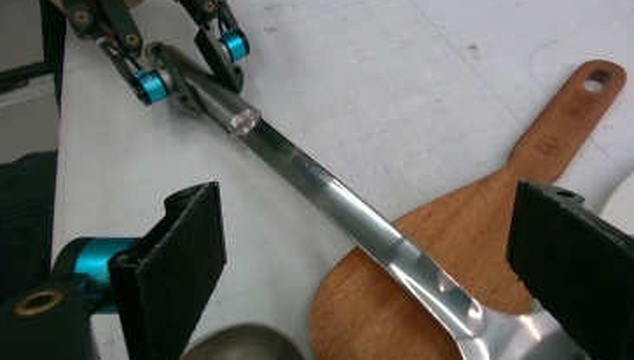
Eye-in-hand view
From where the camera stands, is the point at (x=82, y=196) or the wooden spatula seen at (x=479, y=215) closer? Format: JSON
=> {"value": "wooden spatula seen at (x=479, y=215)"}
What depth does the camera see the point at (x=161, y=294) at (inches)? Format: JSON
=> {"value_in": 2.6}
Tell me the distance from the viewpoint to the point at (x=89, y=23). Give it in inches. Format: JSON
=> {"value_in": 7.4}
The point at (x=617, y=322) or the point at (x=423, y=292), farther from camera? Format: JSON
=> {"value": "point at (x=423, y=292)"}
